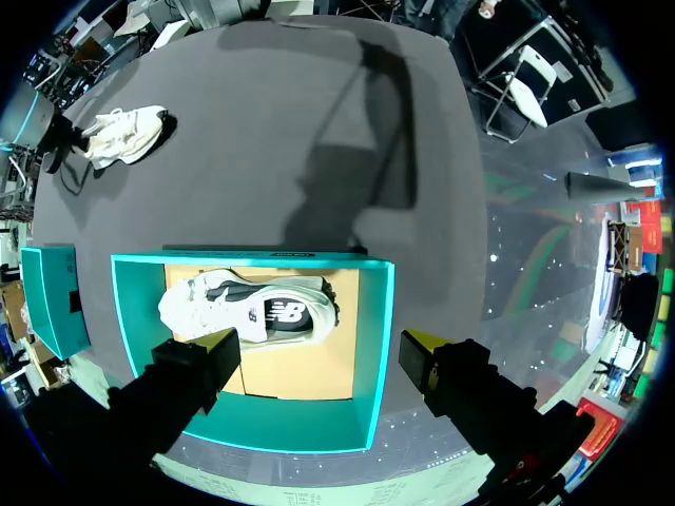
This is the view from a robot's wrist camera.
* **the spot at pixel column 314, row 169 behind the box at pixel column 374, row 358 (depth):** 94 mm
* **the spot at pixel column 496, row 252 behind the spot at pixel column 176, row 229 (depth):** 833 mm
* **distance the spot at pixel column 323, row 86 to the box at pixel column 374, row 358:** 467 mm
